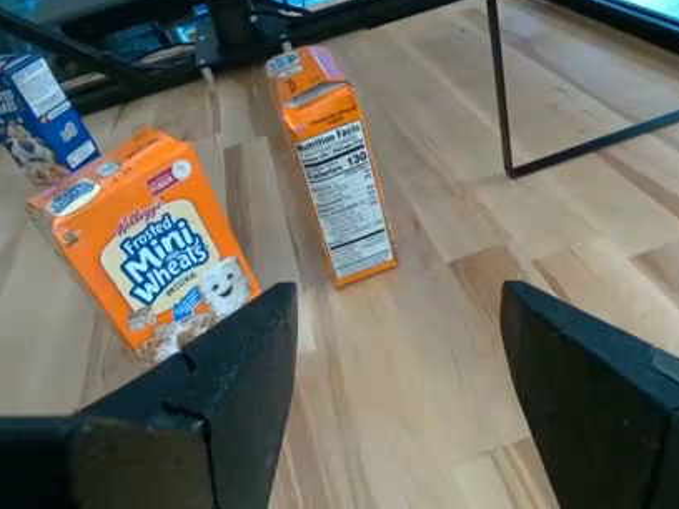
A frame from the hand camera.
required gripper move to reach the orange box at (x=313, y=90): Left by 3.1 centimetres, up by 1.8 centimetres, forward by 17.3 centimetres
